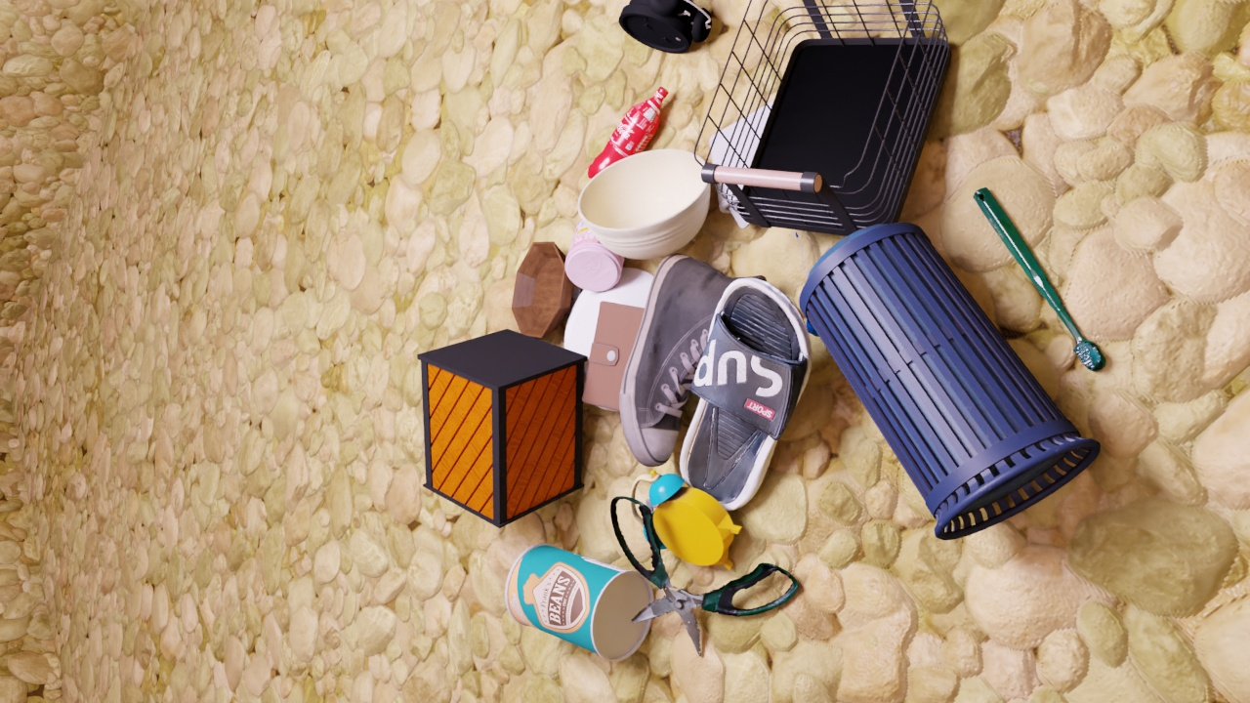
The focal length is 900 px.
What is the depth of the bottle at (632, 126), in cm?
108.5
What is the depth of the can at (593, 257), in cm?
106.6
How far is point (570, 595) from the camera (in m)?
0.979
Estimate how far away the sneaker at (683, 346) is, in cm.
95.8
